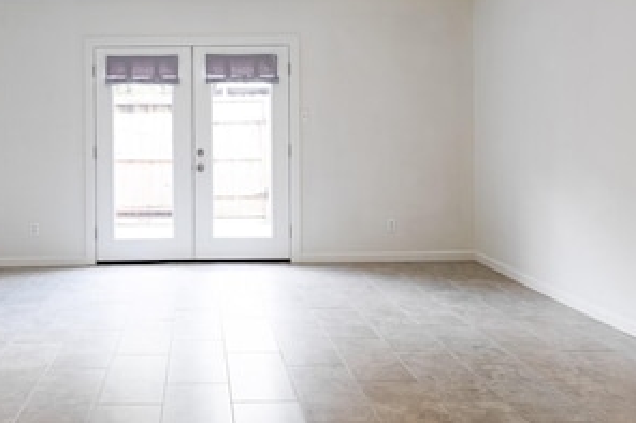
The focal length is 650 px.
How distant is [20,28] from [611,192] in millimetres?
4996

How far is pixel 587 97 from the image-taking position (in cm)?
468

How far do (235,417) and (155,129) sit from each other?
11.9 feet

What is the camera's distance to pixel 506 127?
230 inches

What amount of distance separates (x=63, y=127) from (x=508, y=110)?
13.1 feet

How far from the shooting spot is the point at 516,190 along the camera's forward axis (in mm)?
5751

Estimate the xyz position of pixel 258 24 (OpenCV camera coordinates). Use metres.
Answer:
(-0.57, -1.79, 5.97)

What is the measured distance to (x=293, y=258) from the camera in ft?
20.7

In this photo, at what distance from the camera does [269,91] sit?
6.09 metres

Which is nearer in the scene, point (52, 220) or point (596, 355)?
point (596, 355)

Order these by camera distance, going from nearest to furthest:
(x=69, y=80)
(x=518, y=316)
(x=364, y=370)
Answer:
1. (x=364, y=370)
2. (x=518, y=316)
3. (x=69, y=80)

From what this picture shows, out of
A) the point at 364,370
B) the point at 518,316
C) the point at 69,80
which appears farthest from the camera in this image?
the point at 69,80

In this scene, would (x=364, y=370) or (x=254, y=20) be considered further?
(x=254, y=20)

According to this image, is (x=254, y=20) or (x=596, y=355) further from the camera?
(x=254, y=20)

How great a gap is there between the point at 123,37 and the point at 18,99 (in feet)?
3.81

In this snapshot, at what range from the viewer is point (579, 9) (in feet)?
15.4

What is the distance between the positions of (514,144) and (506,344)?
2.13 m

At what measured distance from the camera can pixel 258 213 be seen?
20.5 feet

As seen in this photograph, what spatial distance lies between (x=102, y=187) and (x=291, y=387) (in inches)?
132

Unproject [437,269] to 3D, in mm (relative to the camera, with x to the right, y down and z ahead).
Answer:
(1014, 480, 6129)

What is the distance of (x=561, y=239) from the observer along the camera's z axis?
5.16 m

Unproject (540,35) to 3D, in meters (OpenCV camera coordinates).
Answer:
(1.68, -1.39, 5.20)

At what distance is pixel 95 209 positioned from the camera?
233 inches
